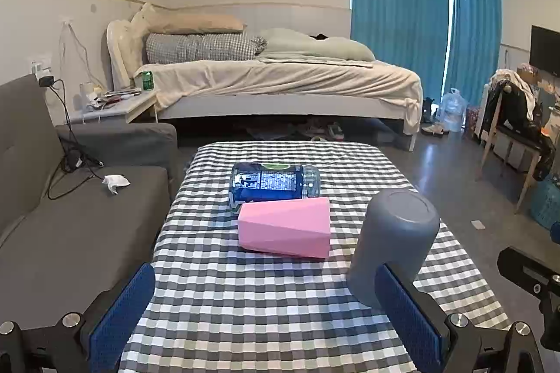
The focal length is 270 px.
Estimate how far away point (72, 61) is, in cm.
103.6
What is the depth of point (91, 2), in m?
1.068
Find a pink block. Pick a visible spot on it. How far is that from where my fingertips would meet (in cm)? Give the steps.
Where the fingertips would meet: at (263, 257), depth ≈ 13.1 cm
Pink block: at (294, 227), depth ≈ 26.4 cm
Forward = object depth − fingertip depth = 26.4 − 13.1 = 13.3 cm
Right of the fingertips ≈ 3.1 cm
Down from the fingertips ≈ 0.6 cm
Total distance = √(forward² + right² + down²) = √(13.3² + 3.1² + 0.6²) = 13.7 cm
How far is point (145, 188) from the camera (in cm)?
80.6
